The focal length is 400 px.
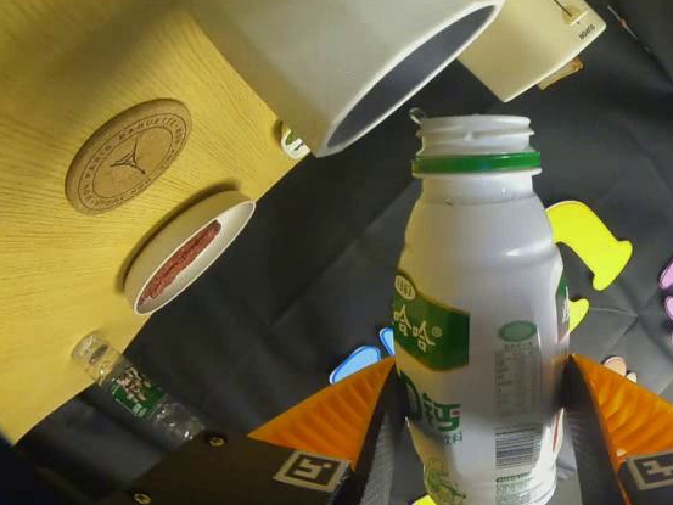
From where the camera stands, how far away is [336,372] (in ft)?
2.946

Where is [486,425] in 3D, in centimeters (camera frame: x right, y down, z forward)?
(4.0, 6.3, 10.7)

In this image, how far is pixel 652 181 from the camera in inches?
34.56

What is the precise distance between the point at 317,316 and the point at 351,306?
0.081 metres

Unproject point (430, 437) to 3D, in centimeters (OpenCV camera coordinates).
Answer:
(2.5, 7.4, 12.2)

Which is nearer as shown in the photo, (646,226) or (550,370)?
(550,370)

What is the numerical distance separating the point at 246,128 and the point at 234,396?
2.555 feet

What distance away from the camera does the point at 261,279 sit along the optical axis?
0.859m

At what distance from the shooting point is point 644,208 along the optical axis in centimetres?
89.0

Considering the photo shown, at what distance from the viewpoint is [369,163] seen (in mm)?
834

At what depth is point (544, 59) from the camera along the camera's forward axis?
42.8cm

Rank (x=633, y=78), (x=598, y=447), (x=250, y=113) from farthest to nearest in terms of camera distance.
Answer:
1. (x=633, y=78)
2. (x=250, y=113)
3. (x=598, y=447)

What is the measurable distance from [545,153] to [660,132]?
1.511 ft

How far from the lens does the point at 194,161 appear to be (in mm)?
317

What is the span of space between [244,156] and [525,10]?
41.7cm

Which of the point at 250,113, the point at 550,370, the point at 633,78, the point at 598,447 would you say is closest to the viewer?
the point at 598,447

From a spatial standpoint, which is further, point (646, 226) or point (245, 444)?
point (646, 226)

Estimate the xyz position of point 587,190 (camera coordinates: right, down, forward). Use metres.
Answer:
(0.643, -0.179, 0.874)

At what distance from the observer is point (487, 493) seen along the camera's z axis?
0.118 meters

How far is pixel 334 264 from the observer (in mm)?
861

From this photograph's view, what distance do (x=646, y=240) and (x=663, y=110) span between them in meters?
0.495

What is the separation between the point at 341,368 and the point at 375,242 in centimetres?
34.1

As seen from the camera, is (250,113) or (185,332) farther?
(185,332)
